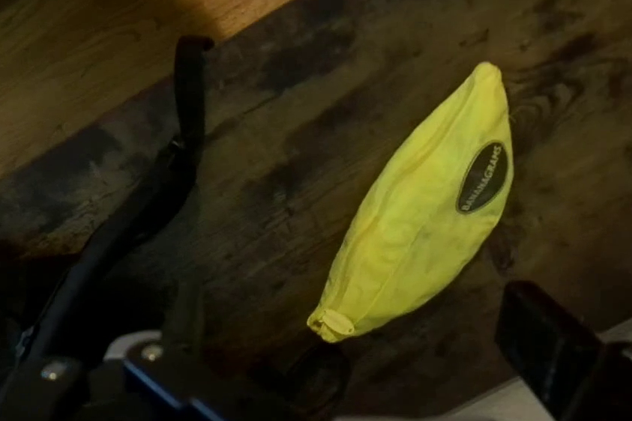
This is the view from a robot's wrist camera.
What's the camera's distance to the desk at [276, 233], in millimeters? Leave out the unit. 422
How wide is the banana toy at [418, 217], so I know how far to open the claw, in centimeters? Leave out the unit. 8.6
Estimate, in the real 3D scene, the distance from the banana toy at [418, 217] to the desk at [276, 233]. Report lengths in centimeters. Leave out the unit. 10.8
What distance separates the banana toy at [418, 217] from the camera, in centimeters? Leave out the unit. 36.7
